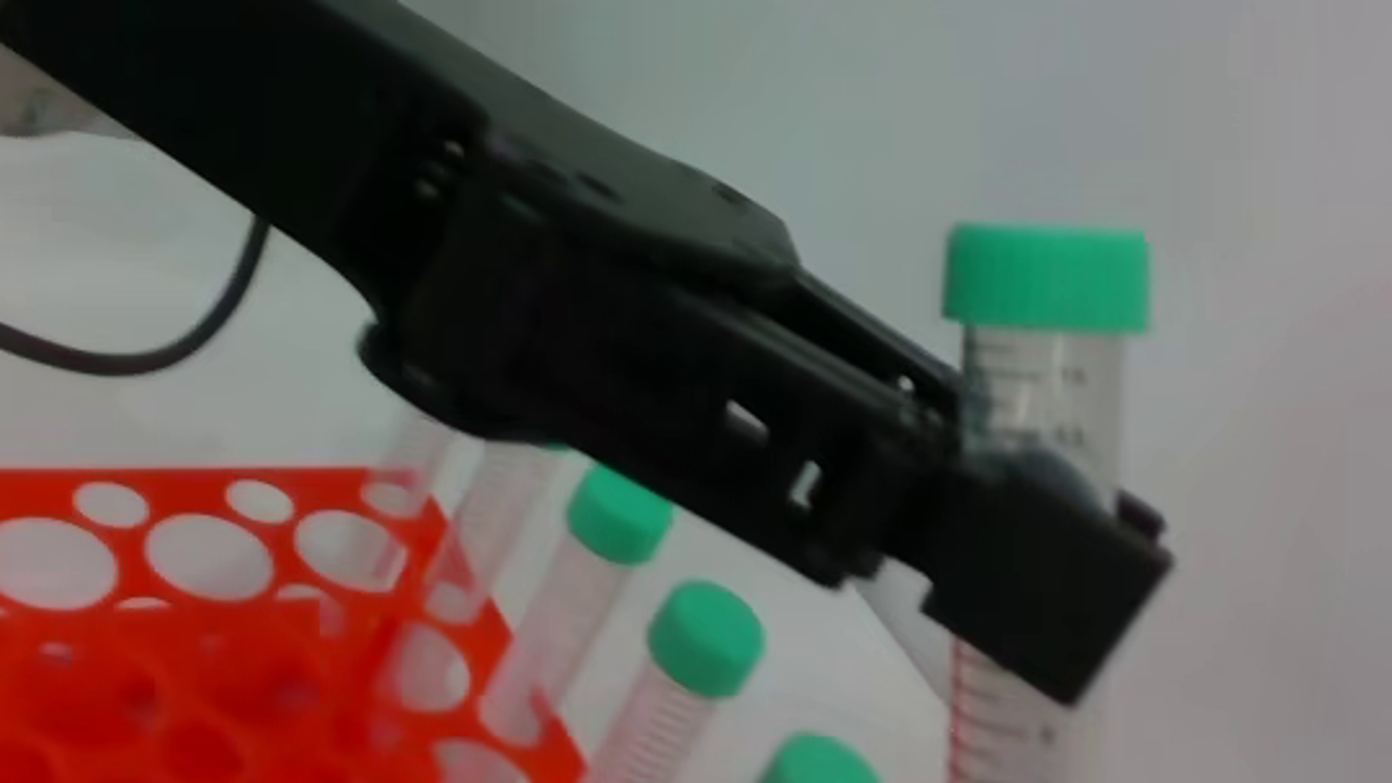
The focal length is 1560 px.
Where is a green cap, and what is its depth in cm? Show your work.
Position in the image: (707, 640)
Edge pixels: (661, 612), (753, 669)
Size in the image = sqrt((753 - 661)**2 + (669 - 612)**2) = 108 px
True size ~ 2.0 cm
Distance from the camera = focal length * true size / size in the image = 1560 * 2.0 / 108 = 28.9 cm
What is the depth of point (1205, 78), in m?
0.474
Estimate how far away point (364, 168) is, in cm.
16.4
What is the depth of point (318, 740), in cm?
33.9
